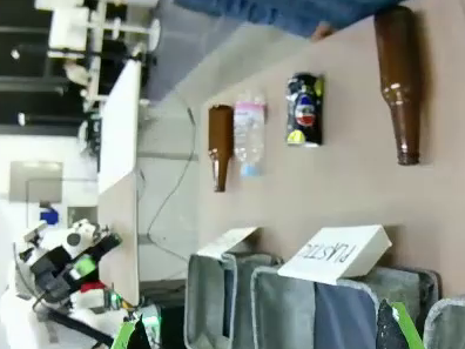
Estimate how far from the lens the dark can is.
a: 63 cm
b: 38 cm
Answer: a
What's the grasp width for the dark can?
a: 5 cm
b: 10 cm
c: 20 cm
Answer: a
